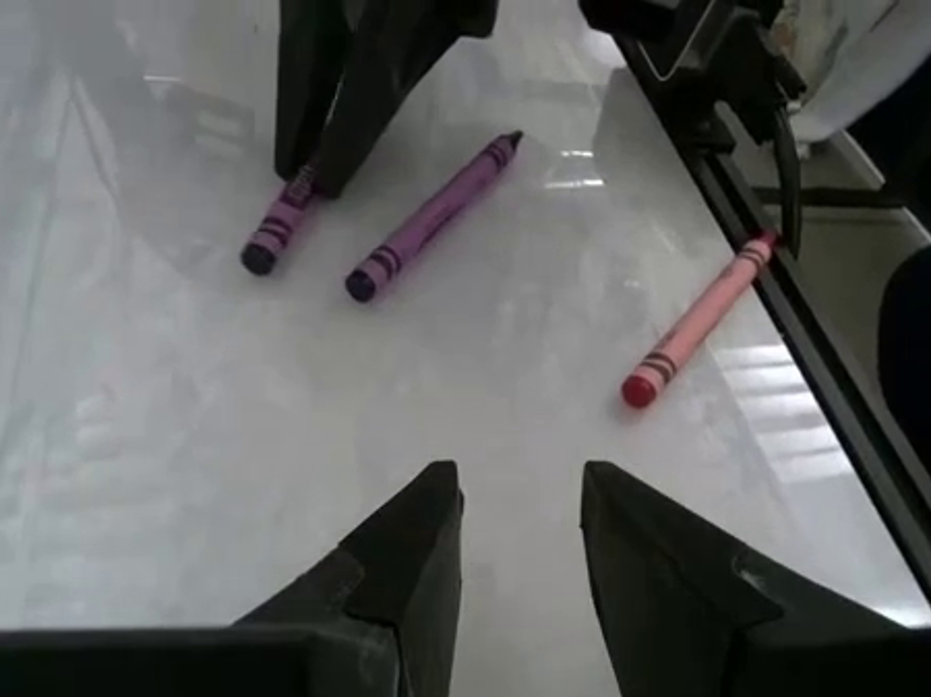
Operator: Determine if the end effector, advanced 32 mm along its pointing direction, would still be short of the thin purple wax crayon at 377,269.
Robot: Yes
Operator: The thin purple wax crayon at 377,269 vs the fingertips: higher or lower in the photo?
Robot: In the photo, the thin purple wax crayon at 377,269 appears higher than the fingertips.
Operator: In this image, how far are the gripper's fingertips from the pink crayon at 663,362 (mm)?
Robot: The gap is 84 mm.
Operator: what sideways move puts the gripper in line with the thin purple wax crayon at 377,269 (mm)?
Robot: 32 mm left.
